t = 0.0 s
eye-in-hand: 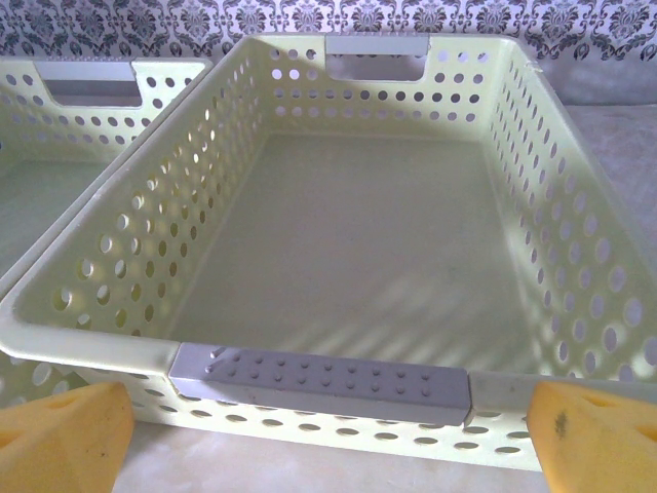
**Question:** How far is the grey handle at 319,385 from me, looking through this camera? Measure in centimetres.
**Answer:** about 10.5cm

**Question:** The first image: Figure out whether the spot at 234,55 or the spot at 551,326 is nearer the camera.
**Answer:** the spot at 551,326

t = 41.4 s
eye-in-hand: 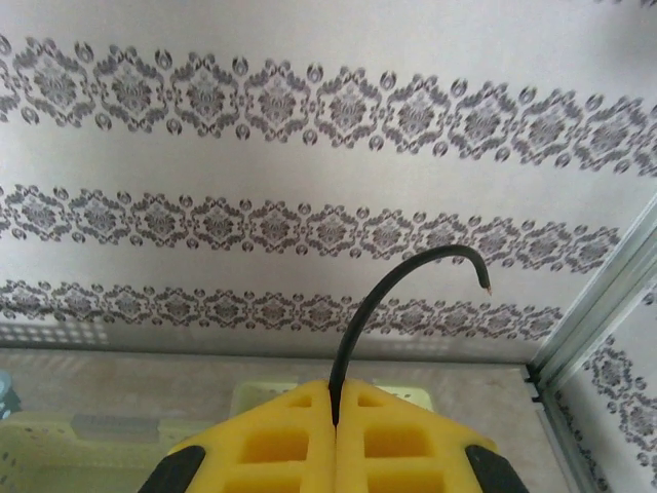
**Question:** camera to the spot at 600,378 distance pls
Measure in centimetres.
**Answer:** about 50.3cm

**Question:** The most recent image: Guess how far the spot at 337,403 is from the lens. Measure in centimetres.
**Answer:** about 8.1cm

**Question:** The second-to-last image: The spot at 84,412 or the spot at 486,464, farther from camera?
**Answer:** the spot at 486,464

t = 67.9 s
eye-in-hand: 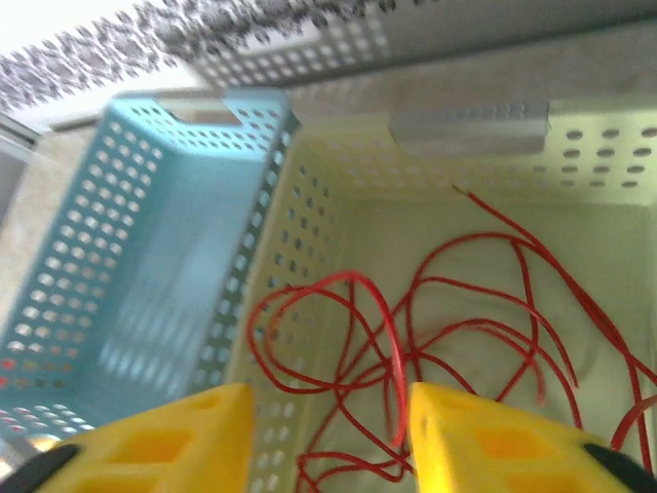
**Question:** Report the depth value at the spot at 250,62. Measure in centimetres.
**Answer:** about 40.0cm

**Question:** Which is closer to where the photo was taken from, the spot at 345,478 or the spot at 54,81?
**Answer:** the spot at 345,478

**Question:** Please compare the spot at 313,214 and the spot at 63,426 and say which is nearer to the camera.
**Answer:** the spot at 313,214

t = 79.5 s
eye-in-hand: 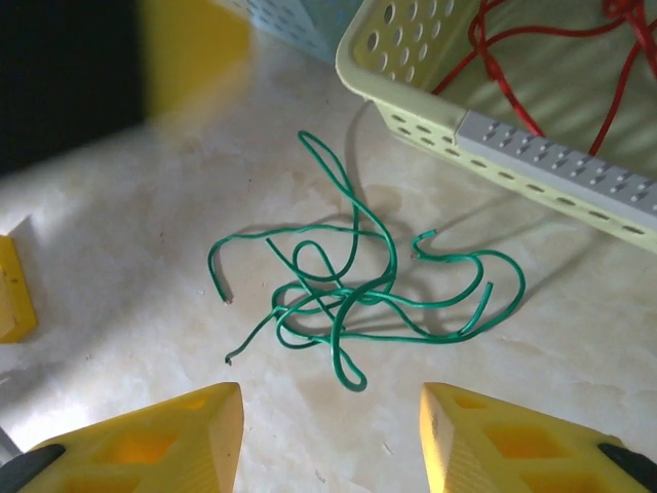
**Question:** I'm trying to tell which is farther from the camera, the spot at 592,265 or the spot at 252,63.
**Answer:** the spot at 252,63

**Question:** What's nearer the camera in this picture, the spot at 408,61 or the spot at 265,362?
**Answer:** the spot at 408,61

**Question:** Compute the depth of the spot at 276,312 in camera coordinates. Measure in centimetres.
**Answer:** about 25.0cm

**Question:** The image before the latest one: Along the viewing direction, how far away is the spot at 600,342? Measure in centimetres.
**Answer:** about 21.9cm

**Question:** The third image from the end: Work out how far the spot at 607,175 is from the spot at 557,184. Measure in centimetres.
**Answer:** about 4.6cm

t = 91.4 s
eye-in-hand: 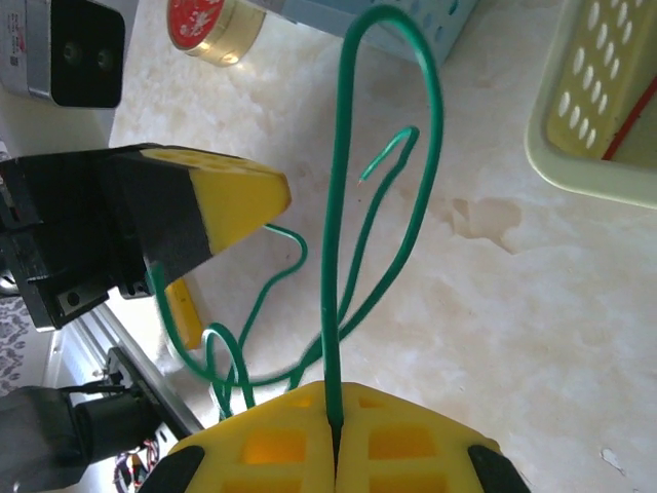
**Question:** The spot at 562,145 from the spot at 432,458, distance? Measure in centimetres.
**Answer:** about 13.3cm

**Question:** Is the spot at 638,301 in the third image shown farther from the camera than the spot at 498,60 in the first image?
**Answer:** no

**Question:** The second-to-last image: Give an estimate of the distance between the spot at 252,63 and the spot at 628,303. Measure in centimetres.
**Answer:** about 28.0cm

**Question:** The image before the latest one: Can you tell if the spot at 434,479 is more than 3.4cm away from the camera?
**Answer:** yes

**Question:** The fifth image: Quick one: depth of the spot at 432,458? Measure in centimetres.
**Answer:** about 6.1cm

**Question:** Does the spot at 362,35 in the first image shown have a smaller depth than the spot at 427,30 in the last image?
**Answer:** no

